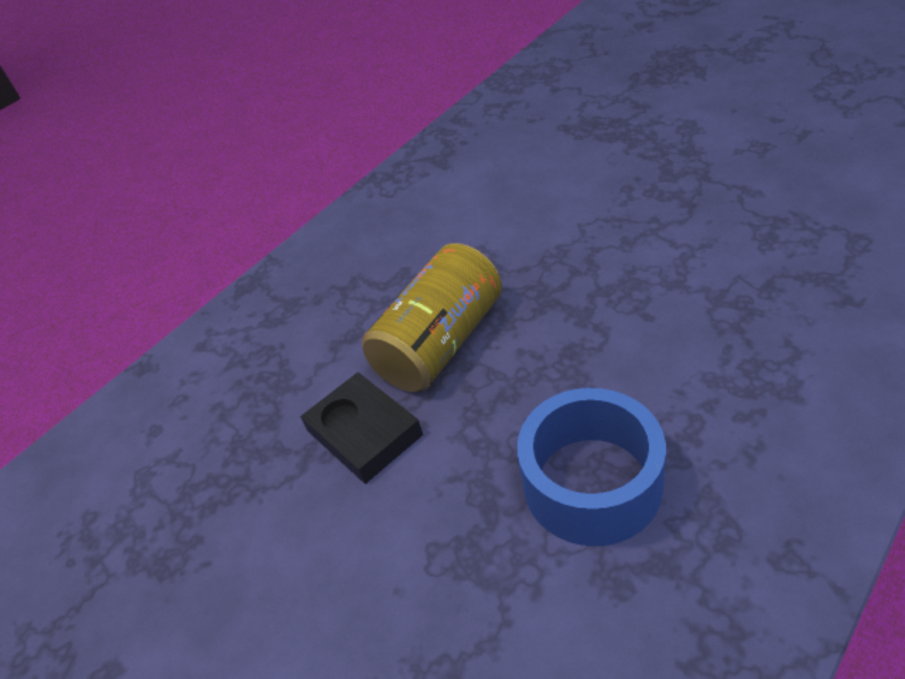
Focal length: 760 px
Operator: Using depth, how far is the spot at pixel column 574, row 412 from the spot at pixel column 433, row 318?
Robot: About 135 millimeters.
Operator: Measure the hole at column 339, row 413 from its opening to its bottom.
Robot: About 8 millimeters.
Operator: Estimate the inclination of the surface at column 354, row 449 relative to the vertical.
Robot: About 90 deg.
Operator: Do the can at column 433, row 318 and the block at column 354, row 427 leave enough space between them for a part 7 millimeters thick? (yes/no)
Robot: Yes.
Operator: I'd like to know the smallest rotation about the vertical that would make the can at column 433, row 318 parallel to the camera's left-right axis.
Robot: About 57 deg.
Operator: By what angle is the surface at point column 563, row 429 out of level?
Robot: About 90 deg.
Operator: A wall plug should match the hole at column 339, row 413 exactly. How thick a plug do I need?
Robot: About 30 millimeters.
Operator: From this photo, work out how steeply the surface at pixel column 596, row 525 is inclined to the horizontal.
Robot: About 90 deg.
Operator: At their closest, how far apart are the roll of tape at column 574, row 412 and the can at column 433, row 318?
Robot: About 96 millimeters.
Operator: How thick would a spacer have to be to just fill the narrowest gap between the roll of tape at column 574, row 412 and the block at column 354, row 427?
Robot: About 88 millimeters.
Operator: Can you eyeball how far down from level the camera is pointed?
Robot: About 45 deg.
